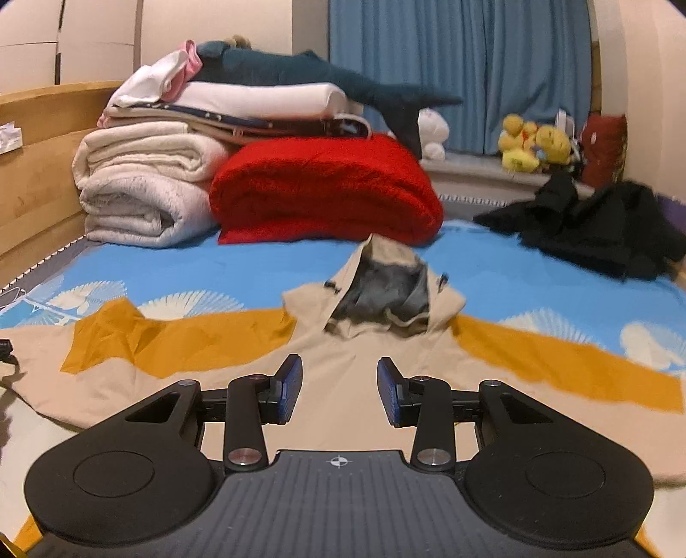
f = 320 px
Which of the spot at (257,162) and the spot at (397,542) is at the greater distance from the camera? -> I'd go with the spot at (257,162).
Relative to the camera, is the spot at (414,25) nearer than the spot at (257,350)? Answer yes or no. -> No.
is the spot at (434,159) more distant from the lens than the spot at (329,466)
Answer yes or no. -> Yes.
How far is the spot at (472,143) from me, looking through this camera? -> About 161.5 centimetres from the camera.
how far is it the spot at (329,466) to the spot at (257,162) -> 72.4 centimetres
